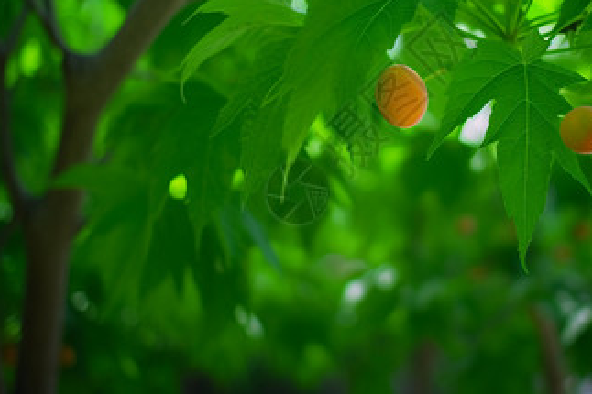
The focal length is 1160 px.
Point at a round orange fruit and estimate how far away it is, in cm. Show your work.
Position in the image: (402, 96)
Edge pixels: (394, 65), (407, 127)
Span in pixels = sqrt((407 - 394)^2 + (127 - 65)^2) = 63 px
Real span ≈ 3.8 cm
Distance = focal length * real span / span in pixels = 1160 * 3.8 / 63 = 70.0 cm
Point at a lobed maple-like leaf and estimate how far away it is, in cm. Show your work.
Position in the image: (515, 123)
Edge pixels: (495, 43), (525, 266)
Span in pixels = sqrt((525 - 495)^2 + (266 - 43)^2) = 225 px
Real span ≈ 12.8 cm
Distance = focal length * real span / span in pixels = 1160 * 12.8 / 225 = 66.0 cm
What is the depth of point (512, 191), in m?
0.65
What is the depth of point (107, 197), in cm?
98.1
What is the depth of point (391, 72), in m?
0.68
